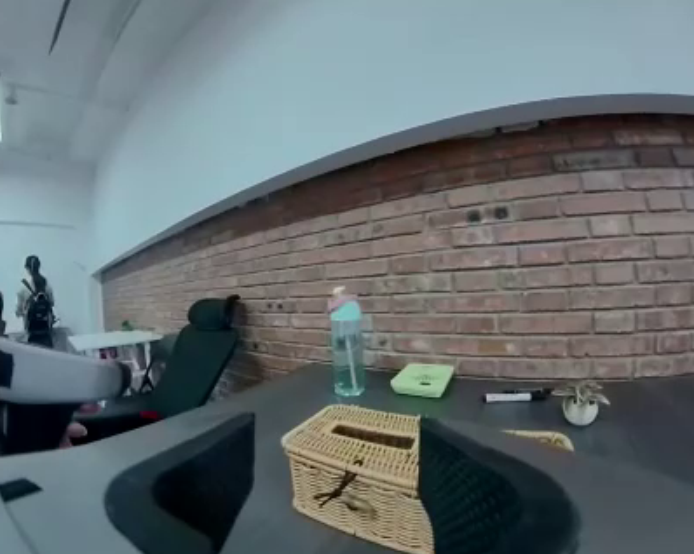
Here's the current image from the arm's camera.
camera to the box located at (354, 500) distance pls 0.212m
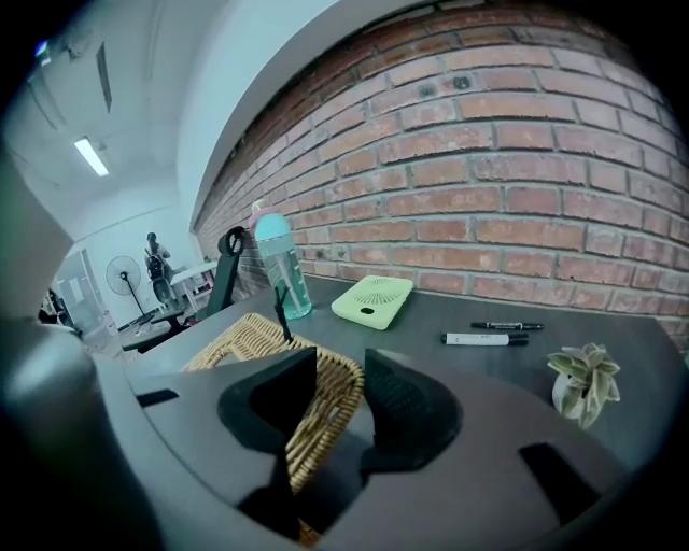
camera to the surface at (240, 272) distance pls 1.258m
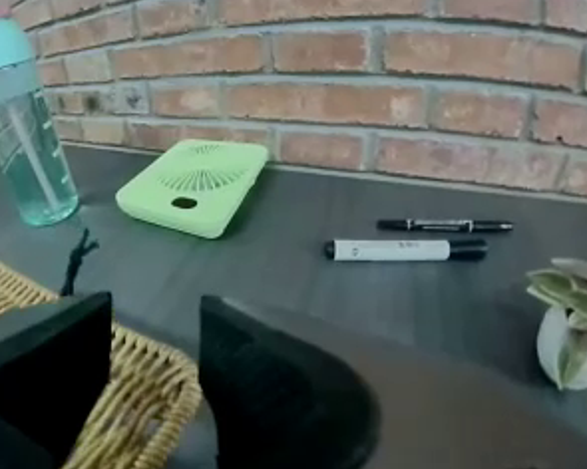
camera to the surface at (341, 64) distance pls 0.319m
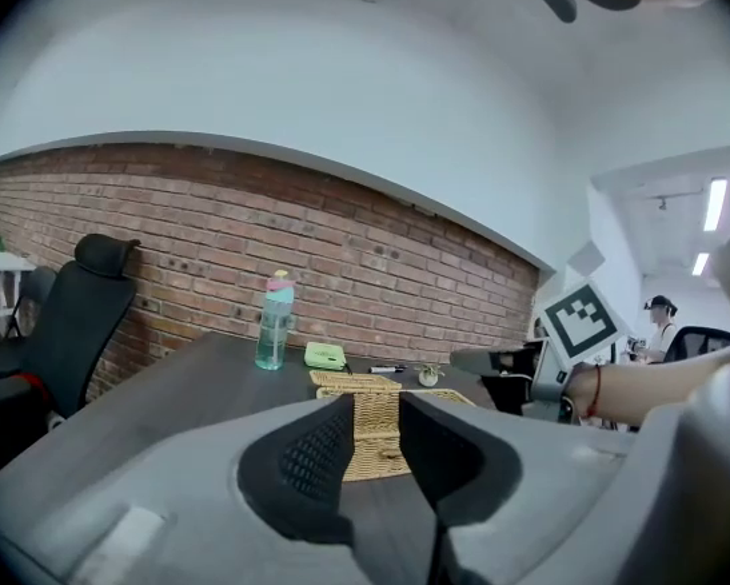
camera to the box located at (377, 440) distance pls 0.235m
